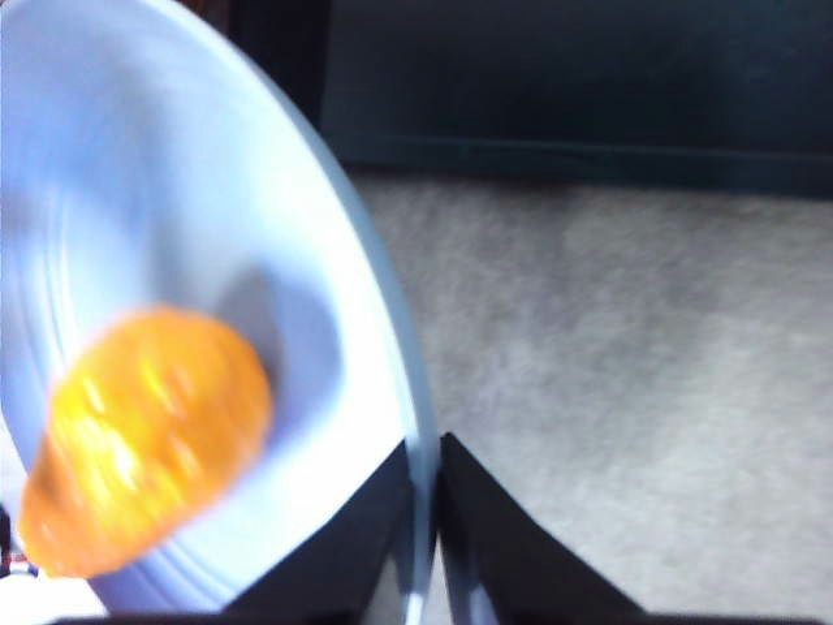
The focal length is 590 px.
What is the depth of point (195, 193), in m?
0.141
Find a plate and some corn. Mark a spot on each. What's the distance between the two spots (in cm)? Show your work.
Plate: pixel (156, 194), depth ≈ 15.0 cm
Corn: pixel (143, 435), depth ≈ 13.5 cm
Gap across the image ≈ 5.8 cm
Depth gap = 15.0 − 13.5 = 1.5 cm
Straight-line distance = √(gap across the image² + depth gap²) = √(5.8² + 1.5²) = 6.0 cm
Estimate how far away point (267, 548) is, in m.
0.145
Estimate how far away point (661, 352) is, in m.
0.177
